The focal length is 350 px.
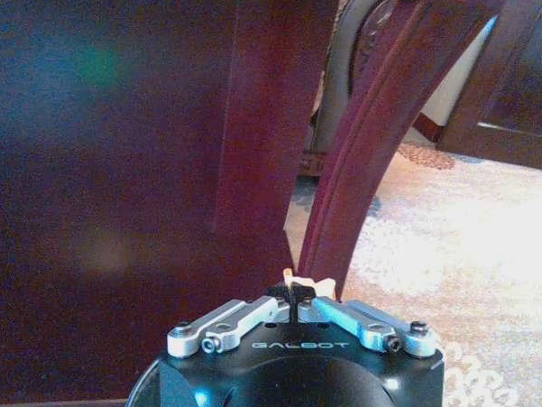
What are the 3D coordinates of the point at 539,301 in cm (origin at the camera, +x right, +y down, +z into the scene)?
(77.1, 28.2, 99.7)

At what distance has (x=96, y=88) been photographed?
25.31 inches

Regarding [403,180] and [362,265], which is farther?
[403,180]

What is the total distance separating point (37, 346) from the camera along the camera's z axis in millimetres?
567

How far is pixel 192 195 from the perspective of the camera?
0.79 metres

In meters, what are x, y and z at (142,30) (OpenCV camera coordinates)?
(-0.219, -0.296, 0.605)

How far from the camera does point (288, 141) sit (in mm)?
760

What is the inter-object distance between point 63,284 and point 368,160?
0.61m

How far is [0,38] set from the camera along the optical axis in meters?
0.58

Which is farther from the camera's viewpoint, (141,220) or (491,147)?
(491,147)

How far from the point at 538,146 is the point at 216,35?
183.5 centimetres

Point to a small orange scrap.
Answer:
[289, 275]

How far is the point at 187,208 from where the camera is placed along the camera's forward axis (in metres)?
0.81

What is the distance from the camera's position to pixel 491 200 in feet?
4.69

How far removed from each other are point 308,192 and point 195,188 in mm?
521

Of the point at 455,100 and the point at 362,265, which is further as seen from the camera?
the point at 455,100

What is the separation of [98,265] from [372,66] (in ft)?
2.10

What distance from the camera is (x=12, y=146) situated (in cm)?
67.1
